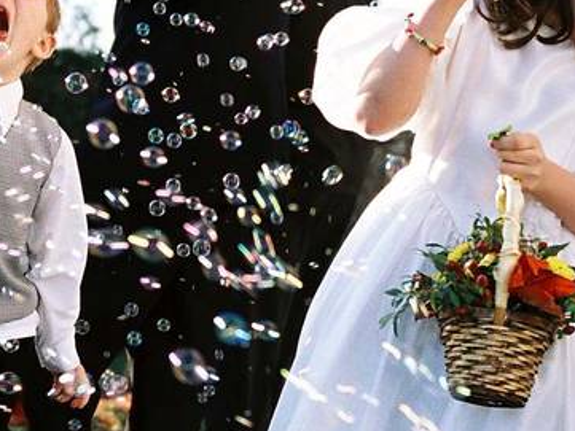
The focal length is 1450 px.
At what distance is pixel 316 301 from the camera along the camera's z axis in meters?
2.85

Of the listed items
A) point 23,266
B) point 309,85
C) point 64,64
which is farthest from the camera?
point 64,64

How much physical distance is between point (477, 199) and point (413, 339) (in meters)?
0.29

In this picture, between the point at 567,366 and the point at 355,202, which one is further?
the point at 355,202

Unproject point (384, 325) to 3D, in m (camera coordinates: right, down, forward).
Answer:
(0.17, 0.20, 2.65)

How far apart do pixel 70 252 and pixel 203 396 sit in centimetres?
92

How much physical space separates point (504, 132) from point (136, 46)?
1492 millimetres

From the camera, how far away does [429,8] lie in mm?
2704

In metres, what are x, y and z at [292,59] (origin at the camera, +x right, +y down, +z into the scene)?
(0.01, -0.48, 4.50)

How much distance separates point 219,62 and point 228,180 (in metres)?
0.31

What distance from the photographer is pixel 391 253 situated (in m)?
2.76

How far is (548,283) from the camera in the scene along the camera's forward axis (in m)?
2.49

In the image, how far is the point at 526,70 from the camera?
9.25 ft

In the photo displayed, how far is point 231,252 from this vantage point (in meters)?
3.84

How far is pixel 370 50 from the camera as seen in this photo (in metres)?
2.85

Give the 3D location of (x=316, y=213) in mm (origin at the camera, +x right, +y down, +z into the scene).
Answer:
(91, -5, 4723)

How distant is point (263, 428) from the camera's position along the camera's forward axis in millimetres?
4984

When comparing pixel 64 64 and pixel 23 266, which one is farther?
pixel 64 64

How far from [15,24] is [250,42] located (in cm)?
99

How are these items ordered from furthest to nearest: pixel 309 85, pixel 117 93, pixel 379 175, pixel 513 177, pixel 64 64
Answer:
pixel 64 64
pixel 379 175
pixel 309 85
pixel 117 93
pixel 513 177

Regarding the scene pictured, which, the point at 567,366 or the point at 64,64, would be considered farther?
the point at 64,64

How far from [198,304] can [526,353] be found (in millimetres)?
1536

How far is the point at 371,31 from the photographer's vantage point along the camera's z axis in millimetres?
2865
